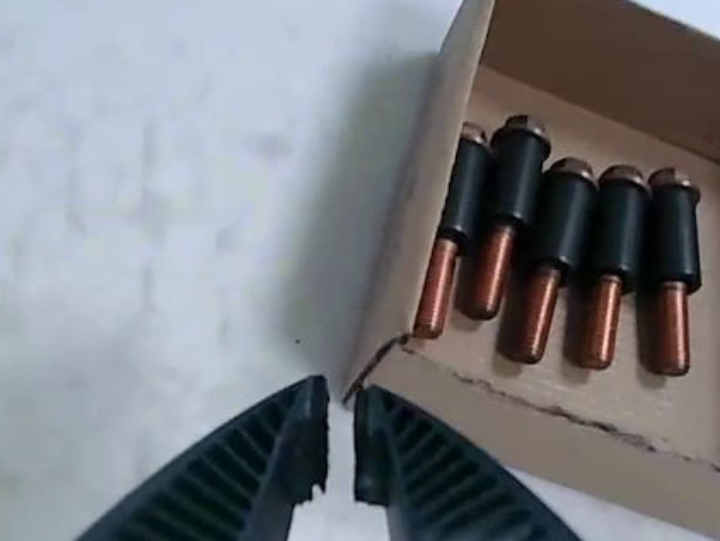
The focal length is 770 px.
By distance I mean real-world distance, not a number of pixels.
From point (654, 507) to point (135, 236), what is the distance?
167mm

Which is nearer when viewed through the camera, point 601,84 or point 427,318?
point 427,318

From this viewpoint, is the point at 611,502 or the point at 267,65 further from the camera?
the point at 267,65

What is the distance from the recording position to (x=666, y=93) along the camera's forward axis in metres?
0.283

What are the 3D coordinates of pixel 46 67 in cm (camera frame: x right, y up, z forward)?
(-9.6, 6.3, 24.2)

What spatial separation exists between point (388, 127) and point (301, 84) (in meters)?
0.033

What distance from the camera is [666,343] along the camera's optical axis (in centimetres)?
24.6

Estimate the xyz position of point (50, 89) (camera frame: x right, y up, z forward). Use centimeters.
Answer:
(-9.4, 5.5, 23.9)

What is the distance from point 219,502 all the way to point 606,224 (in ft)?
0.622

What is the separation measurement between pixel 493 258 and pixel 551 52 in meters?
0.091

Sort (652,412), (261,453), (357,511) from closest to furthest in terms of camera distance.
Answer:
1. (261,453)
2. (357,511)
3. (652,412)

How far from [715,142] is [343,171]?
0.149 meters

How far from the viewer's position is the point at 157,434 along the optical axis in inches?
7.78

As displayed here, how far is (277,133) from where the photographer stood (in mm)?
254

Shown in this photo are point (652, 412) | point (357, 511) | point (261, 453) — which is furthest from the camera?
point (652, 412)

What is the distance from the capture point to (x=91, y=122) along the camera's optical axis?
23.7 centimetres

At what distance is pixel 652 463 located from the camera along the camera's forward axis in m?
0.190

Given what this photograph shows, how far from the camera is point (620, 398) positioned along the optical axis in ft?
0.789

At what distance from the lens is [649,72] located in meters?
0.277

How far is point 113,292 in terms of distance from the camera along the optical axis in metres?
0.212

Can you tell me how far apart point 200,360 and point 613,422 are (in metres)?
0.126

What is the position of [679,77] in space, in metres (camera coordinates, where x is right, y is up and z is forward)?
(0.115, 0.069, 0.275)
